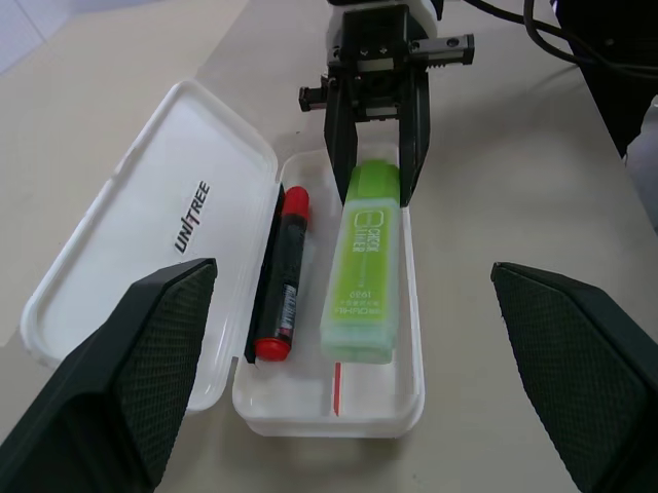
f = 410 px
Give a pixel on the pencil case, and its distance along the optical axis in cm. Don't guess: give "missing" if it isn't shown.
(206, 205), 22.5 cm
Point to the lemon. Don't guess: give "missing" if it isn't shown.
missing
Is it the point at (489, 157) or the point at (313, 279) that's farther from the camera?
The point at (489, 157).
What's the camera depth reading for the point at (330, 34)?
About 22.6 cm.
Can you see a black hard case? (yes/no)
No.
